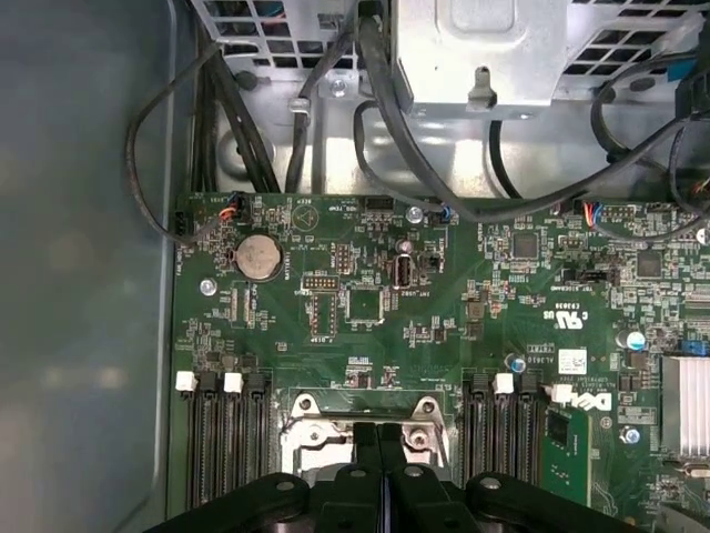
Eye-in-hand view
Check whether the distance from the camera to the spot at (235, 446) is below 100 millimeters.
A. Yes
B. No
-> B
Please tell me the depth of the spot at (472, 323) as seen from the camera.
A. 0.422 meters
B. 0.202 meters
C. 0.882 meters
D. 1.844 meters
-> B
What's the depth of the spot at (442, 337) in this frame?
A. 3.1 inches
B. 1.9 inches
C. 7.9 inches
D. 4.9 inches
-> C
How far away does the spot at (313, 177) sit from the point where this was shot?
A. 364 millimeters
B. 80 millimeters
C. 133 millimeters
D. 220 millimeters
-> D
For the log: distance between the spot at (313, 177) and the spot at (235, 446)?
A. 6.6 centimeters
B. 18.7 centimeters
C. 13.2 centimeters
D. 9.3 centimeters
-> C
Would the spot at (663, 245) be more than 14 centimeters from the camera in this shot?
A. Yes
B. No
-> A
